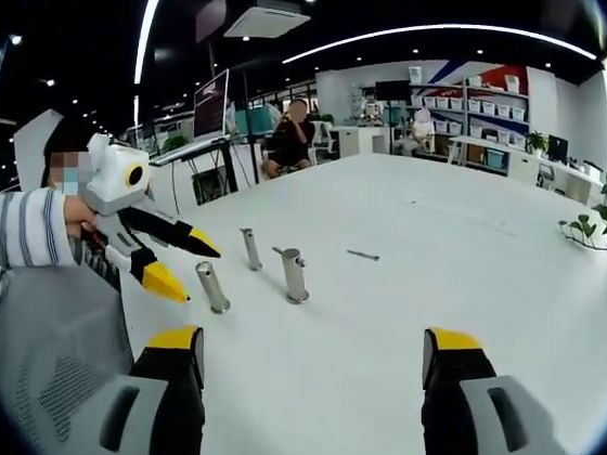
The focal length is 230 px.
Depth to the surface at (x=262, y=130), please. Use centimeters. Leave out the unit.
183.8

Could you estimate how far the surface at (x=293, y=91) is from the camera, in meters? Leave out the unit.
5.409

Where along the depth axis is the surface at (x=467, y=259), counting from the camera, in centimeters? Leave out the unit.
28.3

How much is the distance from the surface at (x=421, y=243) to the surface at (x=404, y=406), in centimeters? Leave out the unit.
26.5

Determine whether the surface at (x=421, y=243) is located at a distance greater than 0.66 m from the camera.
no

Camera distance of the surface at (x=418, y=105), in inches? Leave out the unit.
172.2

